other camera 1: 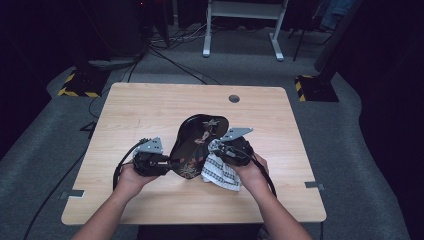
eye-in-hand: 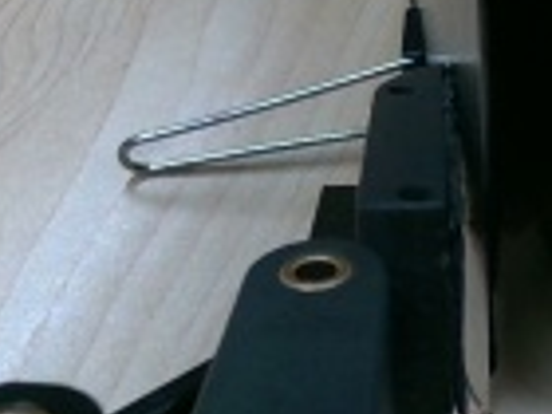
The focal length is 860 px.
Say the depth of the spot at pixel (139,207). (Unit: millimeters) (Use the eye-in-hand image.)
It's 211 mm away.
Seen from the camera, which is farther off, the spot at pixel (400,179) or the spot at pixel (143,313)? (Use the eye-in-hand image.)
My answer is the spot at pixel (143,313).
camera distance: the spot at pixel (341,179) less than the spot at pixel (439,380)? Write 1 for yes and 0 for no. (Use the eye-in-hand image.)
0
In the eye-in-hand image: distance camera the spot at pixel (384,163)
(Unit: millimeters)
It's roughly 89 mm from the lens.
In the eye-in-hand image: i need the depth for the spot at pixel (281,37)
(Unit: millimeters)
238 mm or so.
